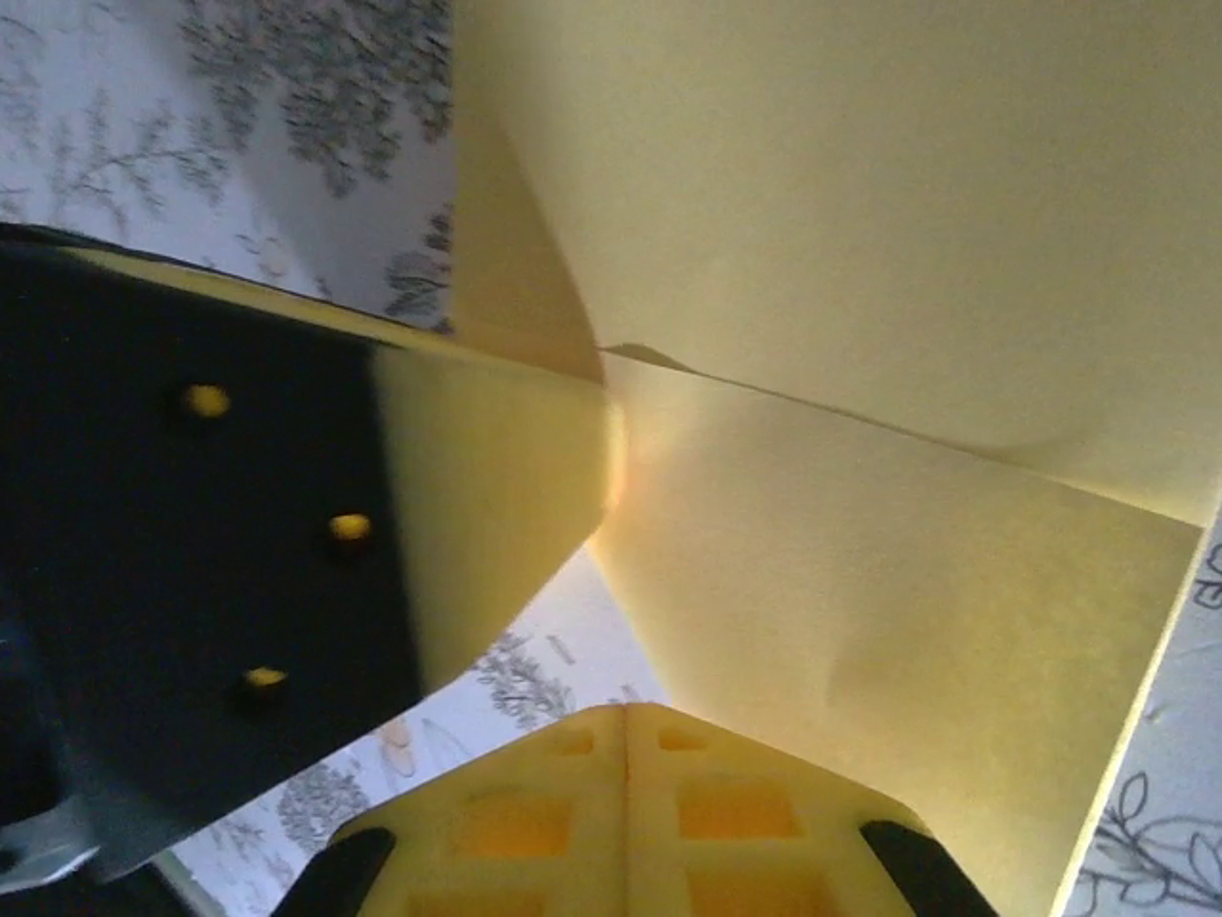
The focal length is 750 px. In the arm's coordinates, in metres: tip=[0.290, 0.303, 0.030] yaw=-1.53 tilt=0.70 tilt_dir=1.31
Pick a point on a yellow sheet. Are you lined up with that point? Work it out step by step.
Yellow sheet: at (930, 220)
Where the gripper would land, going straight down: (696, 686)
Offset right in the image ≈ 0.028 m
Offset up in the image ≈ 0.061 m
Image right, in the arm's axes = (cos(yaw), sin(yaw)) = (cos(-1.53), sin(-1.53)) = (0.041, -0.999)
Image up, in the arm's axes = (-sin(yaw), cos(yaw)) = (0.999, 0.041)
Move = offset right * image right + offset up * image up = 0.028 * (0.041, -0.999) + 0.061 * (0.999, 0.041) = (0.062, -0.025) m
Target = tip + move = (0.290, 0.303) + (0.062, -0.025) = (0.352, 0.278) m
Length of the move = sqrt(0.062^2 + (-0.025)^2) = 0.067 m
Lined up (within 0.02 m)? 0.067 >= 0.02, so no
